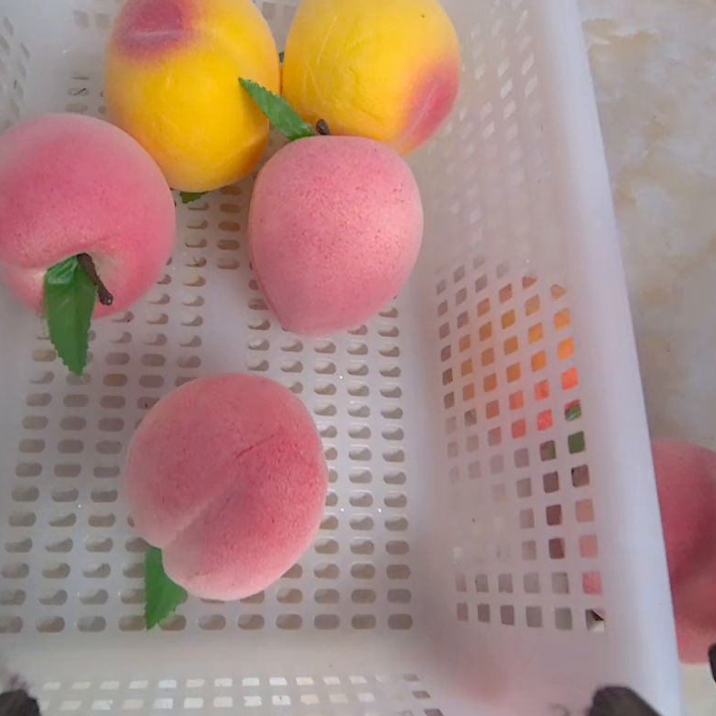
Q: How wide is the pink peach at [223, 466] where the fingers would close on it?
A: 0.065 m
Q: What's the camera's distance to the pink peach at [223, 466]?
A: 0.193 m
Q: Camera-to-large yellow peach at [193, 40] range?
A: 0.241 m
